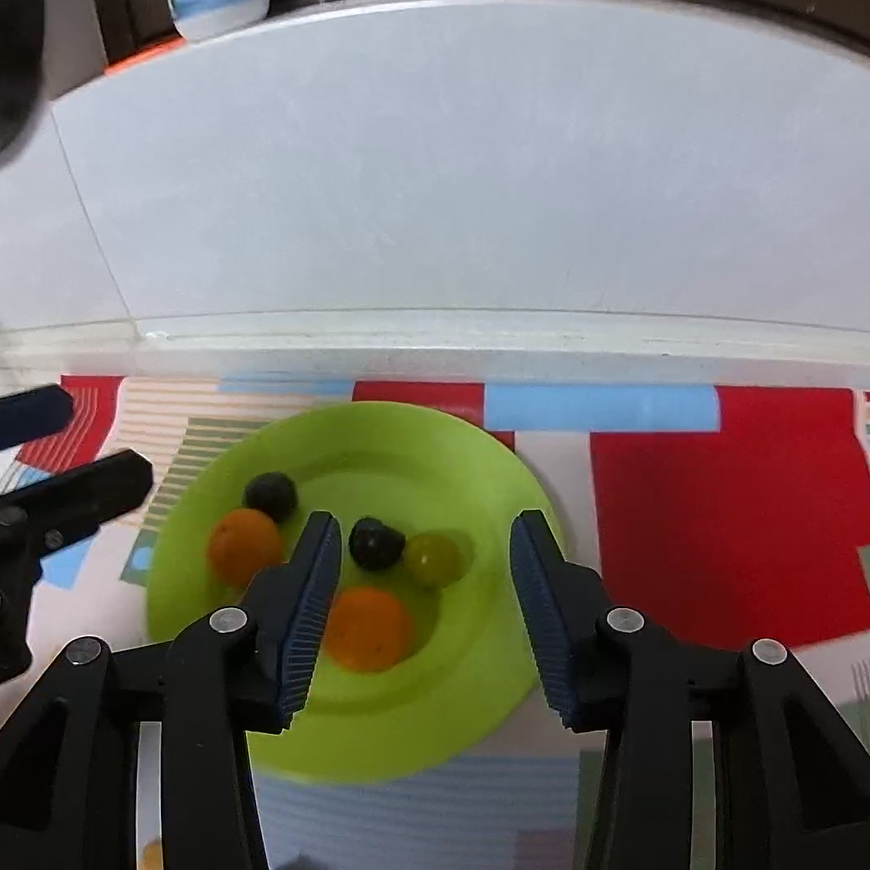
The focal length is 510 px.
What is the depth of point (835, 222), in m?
0.221
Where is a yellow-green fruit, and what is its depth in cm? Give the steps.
Location: (435, 560)
Edge pixels: (403, 557), (465, 564)
Size in the image = √((465 − 403)² + (564 − 557)²) = 62 px
Real size ≈ 3.0 cm
Depth = focal length × real size ÷ size in the image = 510 × 3.0 ÷ 62 = 24.7 cm
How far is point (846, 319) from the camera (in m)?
0.265
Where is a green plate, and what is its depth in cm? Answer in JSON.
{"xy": [484, 480], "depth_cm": 27.1}
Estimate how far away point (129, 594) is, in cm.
24.4
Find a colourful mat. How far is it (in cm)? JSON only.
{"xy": [730, 522], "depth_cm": 24.4}
